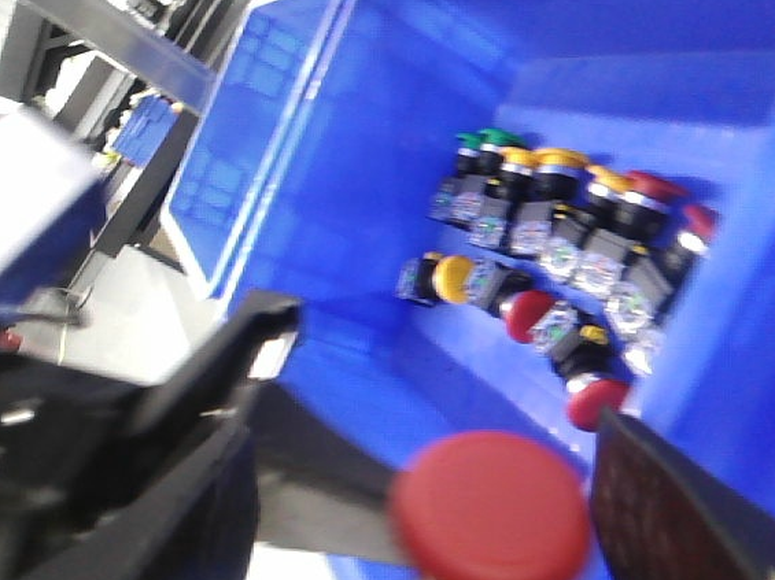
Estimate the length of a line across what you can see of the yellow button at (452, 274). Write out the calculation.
True size ≈ 3.5 cm
Endpoints: (447, 300), (456, 255)
Size in pixels = sqrt((456 - 447)^2 + (300 - 255)^2) = 46 px
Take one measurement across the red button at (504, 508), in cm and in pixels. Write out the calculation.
True size ≈ 3.2 cm
Endpoints: (434, 579), (557, 456)
Size in pixels = sqrt((557 - 434)^2 + (579 - 456)^2) = 174 px
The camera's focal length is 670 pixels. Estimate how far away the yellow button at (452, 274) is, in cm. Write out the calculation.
Depth = focal length * true size / size in pixels = 670 * 3.5 / 46 = 51.0 cm
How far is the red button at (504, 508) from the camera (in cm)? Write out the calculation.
Depth = focal length * true size / size in pixels = 670 * 3.2 / 174 = 12.3 cm
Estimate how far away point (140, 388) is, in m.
0.164
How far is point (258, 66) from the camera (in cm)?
86.7
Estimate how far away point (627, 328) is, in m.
0.358
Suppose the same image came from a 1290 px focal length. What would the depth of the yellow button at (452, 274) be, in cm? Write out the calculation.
Depth = focal length * true size / size in pixels = 1290 * 3.5 / 46 = 98.2 cm
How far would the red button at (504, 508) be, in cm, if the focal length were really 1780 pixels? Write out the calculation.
Depth = focal length * true size / size in pixels = 1780 * 3.2 / 174 = 32.7 cm
